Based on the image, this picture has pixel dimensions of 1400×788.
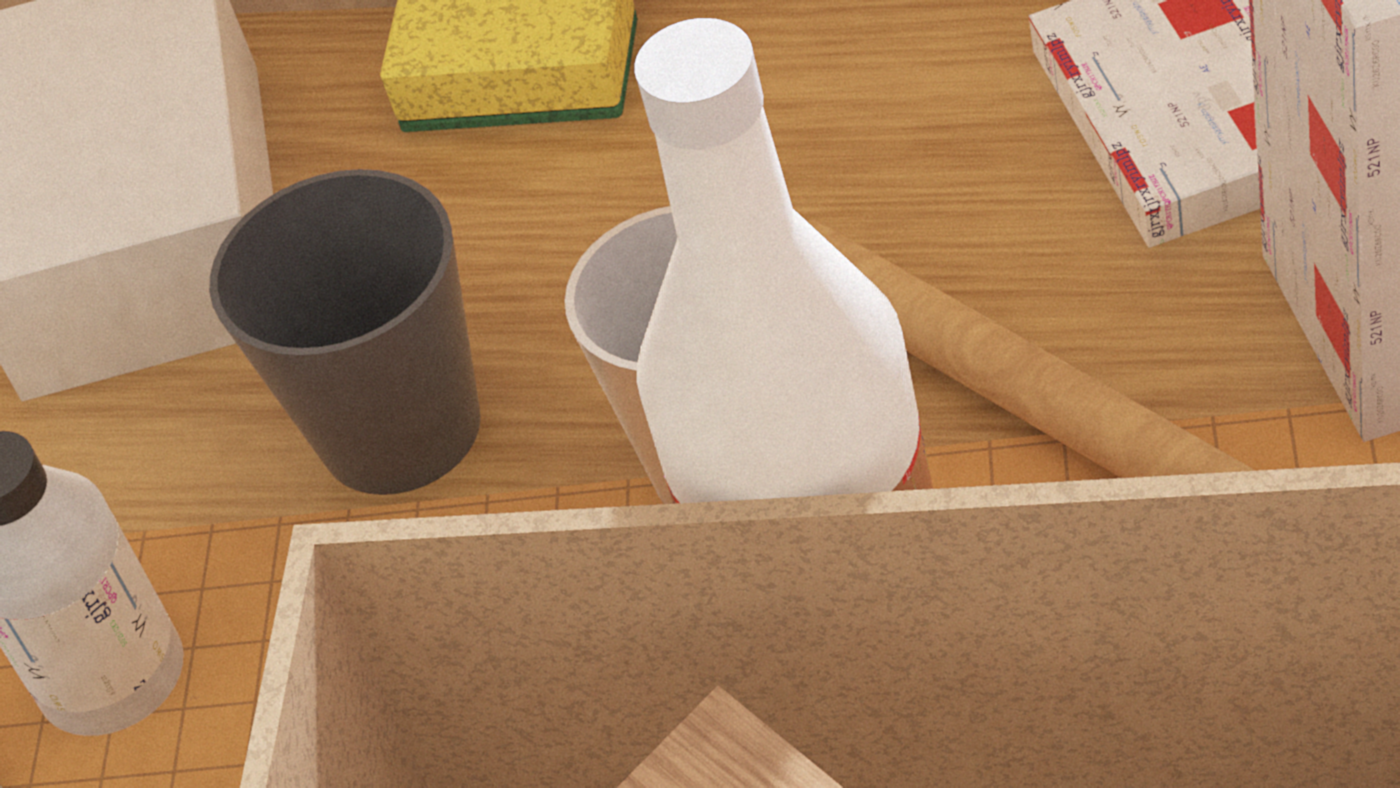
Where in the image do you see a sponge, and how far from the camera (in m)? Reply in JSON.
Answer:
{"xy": [507, 62], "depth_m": 1.149}

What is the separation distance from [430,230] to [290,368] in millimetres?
77

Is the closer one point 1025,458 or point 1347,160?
point 1347,160

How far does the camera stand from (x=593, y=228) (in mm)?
1128

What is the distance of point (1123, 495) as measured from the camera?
0.782m

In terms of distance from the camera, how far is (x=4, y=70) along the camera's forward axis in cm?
115.4

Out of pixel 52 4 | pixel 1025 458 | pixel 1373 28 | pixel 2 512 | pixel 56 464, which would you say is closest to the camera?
pixel 1373 28

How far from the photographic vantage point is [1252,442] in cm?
100.0

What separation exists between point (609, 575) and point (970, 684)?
0.375 ft

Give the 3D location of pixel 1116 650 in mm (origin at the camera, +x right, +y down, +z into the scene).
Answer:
(120, 74, 835)

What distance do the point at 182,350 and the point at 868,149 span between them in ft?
0.909

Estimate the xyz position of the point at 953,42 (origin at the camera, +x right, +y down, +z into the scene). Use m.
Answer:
(0.101, -0.141, 1.158)

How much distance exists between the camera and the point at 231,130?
1.108m

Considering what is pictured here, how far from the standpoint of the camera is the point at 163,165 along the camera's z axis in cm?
109.9

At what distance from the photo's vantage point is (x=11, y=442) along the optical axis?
94.6 centimetres

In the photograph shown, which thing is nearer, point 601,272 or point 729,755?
point 729,755

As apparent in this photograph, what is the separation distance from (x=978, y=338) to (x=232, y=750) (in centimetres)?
29.6

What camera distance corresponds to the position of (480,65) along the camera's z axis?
1151mm
